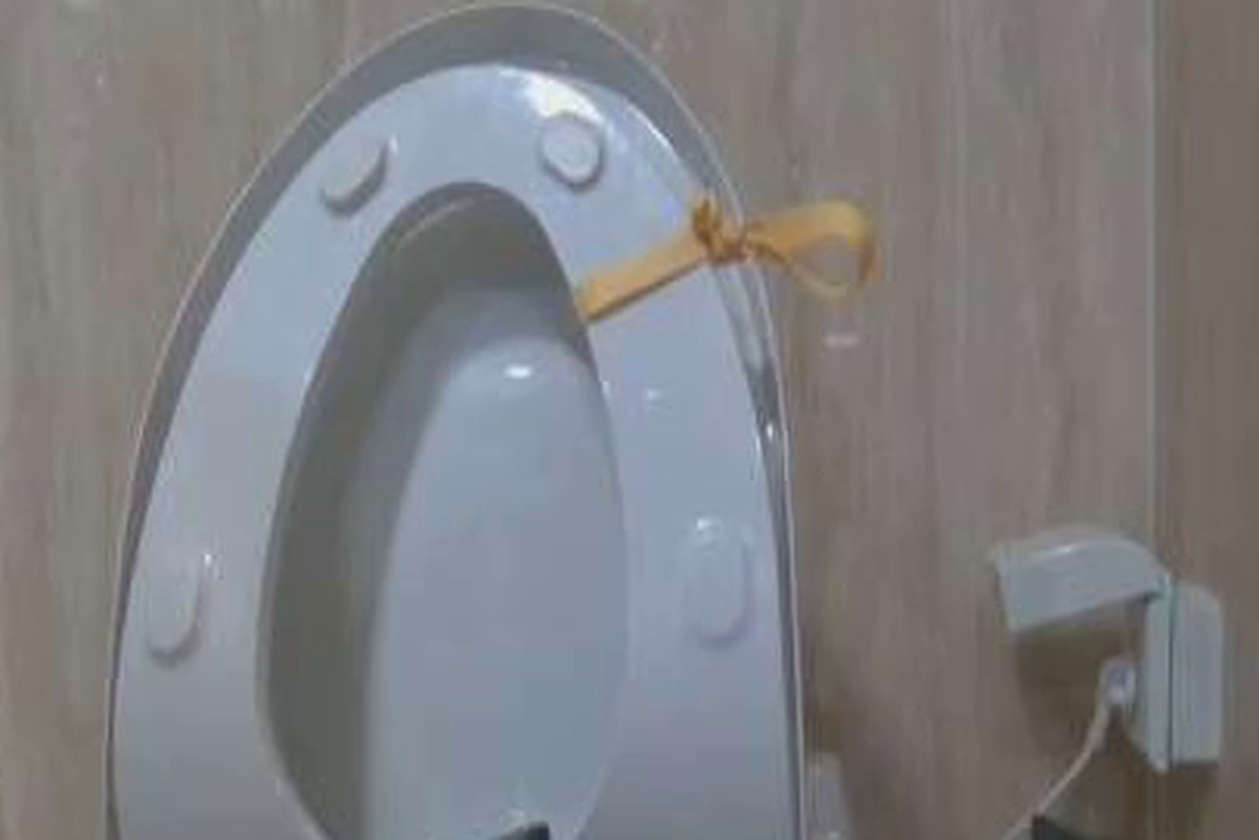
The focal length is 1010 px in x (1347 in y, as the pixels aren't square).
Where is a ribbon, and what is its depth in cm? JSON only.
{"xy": [606, 289], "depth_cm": 54.9}
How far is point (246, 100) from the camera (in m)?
0.866
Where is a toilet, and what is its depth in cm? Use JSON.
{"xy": [454, 559], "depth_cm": 60.8}
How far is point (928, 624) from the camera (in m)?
0.862
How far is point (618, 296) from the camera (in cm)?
54.7
